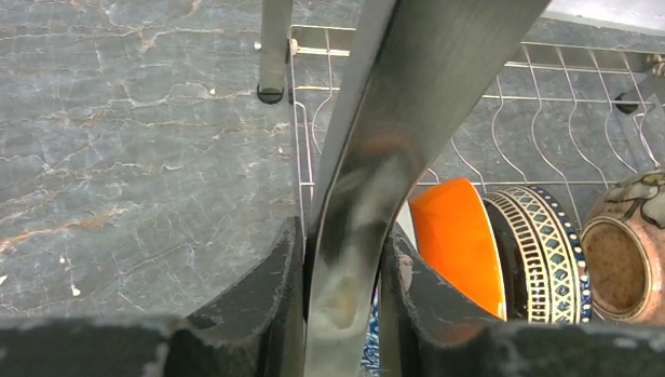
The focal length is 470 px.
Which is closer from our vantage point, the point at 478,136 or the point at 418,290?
the point at 418,290

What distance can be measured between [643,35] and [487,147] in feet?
0.994

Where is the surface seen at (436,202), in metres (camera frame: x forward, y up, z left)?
(0.259, -0.008, -0.058)

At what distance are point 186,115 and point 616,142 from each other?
16.58 inches

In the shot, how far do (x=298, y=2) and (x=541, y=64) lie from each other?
0.266 meters

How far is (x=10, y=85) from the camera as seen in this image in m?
0.371

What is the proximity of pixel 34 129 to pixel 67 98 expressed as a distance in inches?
1.35

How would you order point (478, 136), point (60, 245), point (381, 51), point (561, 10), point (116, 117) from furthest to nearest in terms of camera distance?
point (561, 10), point (478, 136), point (116, 117), point (60, 245), point (381, 51)

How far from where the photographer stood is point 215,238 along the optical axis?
35.2 centimetres

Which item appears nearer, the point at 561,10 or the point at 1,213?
the point at 1,213

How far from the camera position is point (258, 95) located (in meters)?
0.404

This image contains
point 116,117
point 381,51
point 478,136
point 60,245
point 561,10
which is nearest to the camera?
point 381,51

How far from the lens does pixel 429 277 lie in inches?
3.80

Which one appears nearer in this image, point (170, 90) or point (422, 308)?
point (422, 308)

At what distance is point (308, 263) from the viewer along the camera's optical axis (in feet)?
0.385

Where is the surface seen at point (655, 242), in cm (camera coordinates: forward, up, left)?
(26.7, -3.2, -19.1)

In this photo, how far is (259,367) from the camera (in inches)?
2.50

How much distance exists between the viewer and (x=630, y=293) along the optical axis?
0.277 m

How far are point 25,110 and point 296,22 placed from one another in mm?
242

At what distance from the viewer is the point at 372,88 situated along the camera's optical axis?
0.252 ft

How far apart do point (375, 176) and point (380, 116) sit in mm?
16

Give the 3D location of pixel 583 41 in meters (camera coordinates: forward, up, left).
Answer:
(0.521, 0.170, -0.291)

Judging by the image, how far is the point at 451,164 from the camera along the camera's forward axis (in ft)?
1.365
